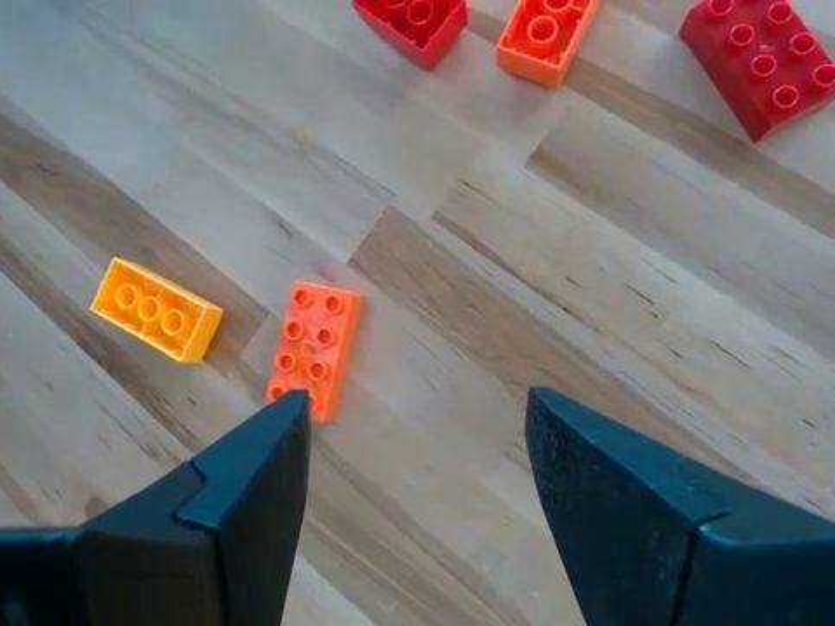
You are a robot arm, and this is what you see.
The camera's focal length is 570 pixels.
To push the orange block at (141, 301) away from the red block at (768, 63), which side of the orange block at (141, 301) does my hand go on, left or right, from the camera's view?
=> Right.
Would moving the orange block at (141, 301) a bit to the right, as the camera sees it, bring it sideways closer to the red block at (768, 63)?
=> Yes.
